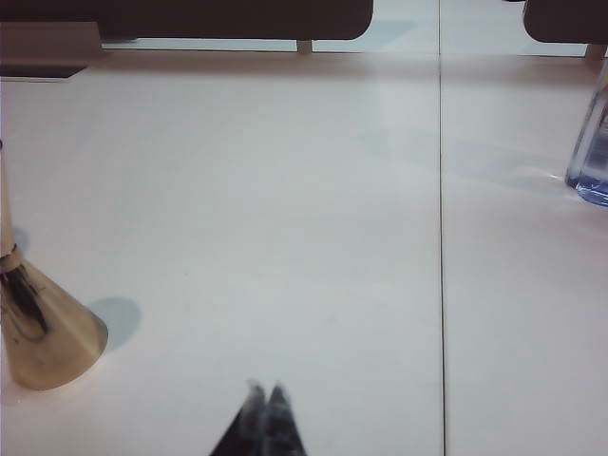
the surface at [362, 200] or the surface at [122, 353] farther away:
The surface at [362, 200]
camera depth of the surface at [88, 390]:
23.0cm
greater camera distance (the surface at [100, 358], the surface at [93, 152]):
The surface at [93, 152]
